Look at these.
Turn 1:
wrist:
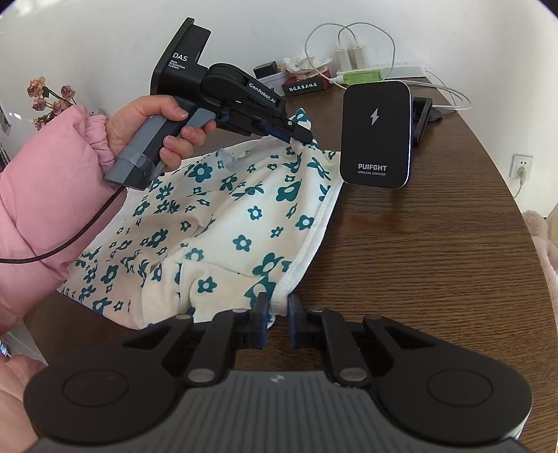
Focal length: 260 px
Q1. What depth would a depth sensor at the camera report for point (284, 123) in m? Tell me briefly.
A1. 0.258 meters from the camera.

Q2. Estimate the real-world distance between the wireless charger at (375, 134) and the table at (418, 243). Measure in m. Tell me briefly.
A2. Around 0.092 meters, point to point.

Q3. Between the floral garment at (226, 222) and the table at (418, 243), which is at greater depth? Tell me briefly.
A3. Probably the floral garment.

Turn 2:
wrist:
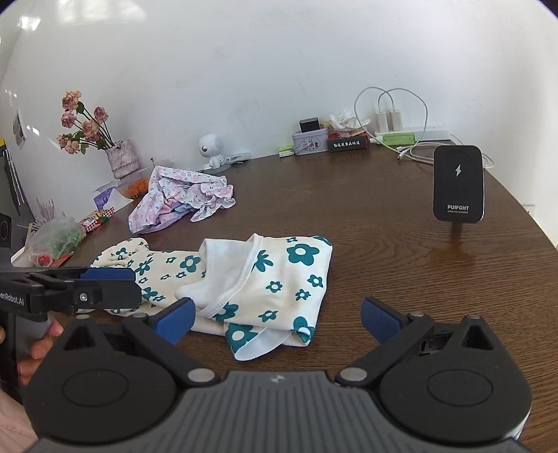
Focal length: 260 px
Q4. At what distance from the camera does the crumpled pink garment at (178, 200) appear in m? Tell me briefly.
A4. Its depth is about 0.551 meters.

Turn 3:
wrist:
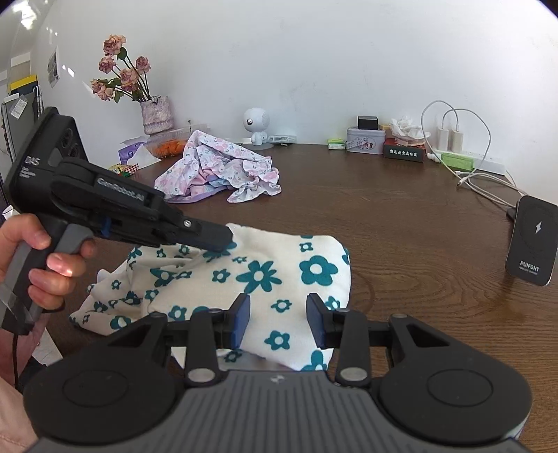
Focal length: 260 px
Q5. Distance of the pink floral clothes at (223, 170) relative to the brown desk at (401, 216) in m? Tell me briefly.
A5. Around 0.344 meters, point to point.

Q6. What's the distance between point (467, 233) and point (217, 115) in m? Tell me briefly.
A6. Close to 0.907 meters.

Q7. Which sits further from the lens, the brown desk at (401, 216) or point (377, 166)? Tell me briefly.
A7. That would be point (377, 166).

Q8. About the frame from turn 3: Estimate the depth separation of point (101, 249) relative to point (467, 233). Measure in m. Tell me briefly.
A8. Roughly 0.068 meters farther from the camera.

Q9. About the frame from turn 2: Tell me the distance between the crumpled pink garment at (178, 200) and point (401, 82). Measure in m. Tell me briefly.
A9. Best guess: 0.683 meters.

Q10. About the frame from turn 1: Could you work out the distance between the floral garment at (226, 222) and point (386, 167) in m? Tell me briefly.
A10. Roughly 0.140 meters.

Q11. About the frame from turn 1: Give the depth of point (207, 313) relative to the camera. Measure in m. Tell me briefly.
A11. Around 0.158 meters.

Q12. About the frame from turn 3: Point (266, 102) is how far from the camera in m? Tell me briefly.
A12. Somewhere near 0.789 meters.

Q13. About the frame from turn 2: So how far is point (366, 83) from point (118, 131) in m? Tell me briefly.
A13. My estimate is 1.096 meters.

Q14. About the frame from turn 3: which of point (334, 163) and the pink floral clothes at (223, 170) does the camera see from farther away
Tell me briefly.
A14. Point (334, 163) is deeper.

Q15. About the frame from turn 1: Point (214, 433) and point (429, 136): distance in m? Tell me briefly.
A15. Straight line: 0.345 meters.

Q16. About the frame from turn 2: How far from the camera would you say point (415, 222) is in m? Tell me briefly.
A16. Roughly 0.303 meters from the viewpoint.

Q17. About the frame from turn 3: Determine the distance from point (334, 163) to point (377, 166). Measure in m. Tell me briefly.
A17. About 0.104 meters, straight-line.

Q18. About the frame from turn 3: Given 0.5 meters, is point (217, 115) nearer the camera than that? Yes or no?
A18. no

